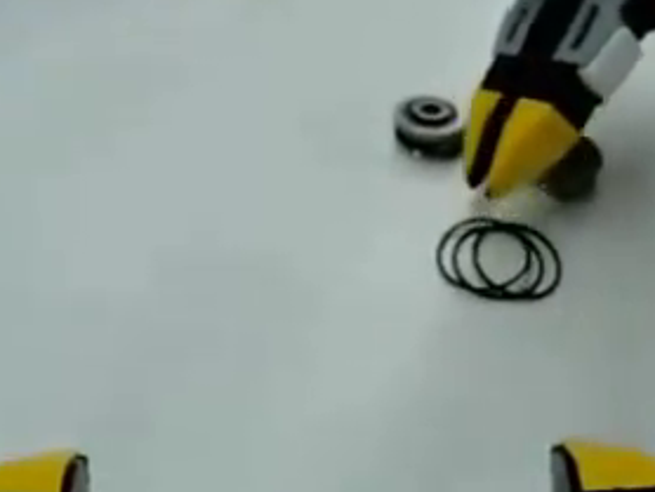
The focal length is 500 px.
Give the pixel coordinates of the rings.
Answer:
[503, 260]

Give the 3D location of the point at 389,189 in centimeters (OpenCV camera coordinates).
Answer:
(3.3, -2.9, 25.9)

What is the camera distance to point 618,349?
185 millimetres

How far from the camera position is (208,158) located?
0.947 ft

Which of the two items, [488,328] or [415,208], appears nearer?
[488,328]

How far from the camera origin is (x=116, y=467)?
0.167 meters

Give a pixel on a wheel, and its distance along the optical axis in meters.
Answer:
[432, 125], 0.266 meters

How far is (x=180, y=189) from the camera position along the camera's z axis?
27.1 cm

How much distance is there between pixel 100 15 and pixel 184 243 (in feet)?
1.379

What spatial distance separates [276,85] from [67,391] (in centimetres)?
24.5

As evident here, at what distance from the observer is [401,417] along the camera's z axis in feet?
0.579

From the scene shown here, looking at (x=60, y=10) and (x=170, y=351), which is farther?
(x=60, y=10)

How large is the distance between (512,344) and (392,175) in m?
0.115

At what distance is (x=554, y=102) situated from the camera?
194mm

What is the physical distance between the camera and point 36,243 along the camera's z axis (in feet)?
0.822

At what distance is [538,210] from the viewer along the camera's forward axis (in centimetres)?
24.1

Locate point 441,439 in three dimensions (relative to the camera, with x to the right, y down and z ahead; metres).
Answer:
(0.042, 0.070, 0.170)

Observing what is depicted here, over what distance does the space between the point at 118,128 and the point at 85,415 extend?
0.212 m

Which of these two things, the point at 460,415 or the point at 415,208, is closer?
the point at 460,415
